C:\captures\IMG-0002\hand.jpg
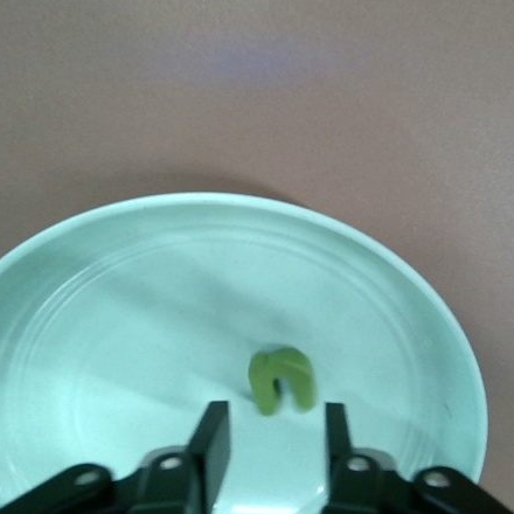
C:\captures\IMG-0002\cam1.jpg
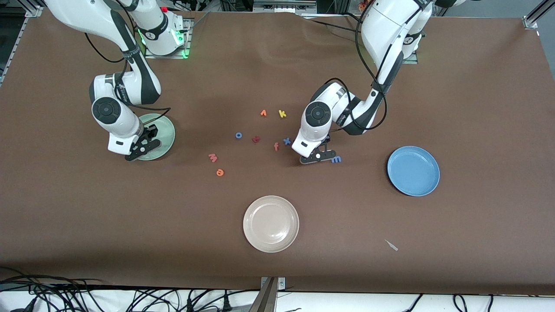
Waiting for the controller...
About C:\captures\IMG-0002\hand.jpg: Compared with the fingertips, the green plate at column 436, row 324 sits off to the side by 54 mm right.
